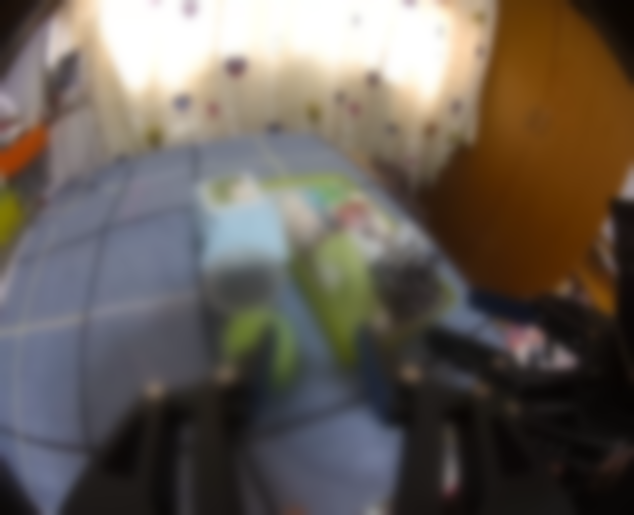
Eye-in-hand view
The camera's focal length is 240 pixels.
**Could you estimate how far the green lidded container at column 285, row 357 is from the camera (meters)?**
Around 0.160m.

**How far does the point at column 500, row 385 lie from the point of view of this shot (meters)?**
I'd estimate 0.074m.

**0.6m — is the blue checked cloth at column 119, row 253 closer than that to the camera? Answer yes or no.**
Yes.

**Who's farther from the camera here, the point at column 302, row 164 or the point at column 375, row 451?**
The point at column 302, row 164 is more distant.

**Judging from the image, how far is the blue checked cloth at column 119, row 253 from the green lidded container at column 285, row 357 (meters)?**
I get 0.286m.

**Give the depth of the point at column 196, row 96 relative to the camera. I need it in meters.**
Estimated at 0.456m.

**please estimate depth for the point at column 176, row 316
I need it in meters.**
Estimated at 0.221m.

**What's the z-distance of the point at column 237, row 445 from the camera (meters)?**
The depth is 0.153m.

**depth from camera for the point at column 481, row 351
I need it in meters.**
The point at column 481, row 351 sits about 0.096m away.

